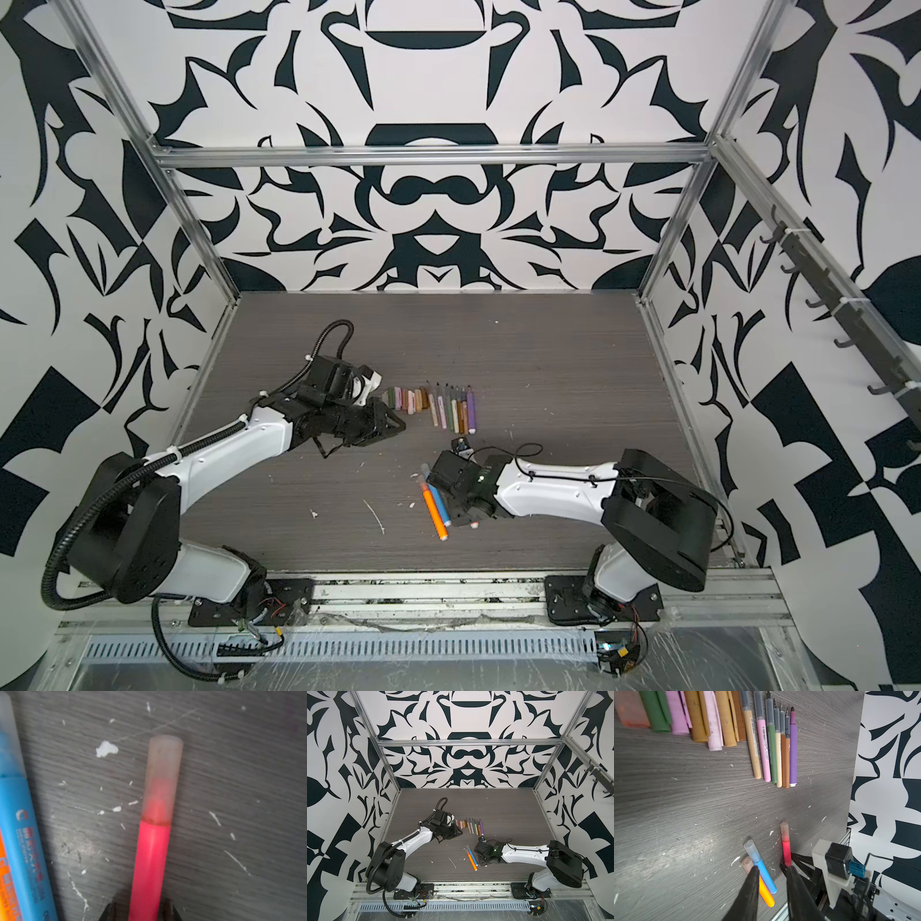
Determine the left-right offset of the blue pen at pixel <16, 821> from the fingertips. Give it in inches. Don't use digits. Left: two inches.
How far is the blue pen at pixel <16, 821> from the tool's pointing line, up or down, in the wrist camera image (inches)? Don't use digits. Up: two inches.
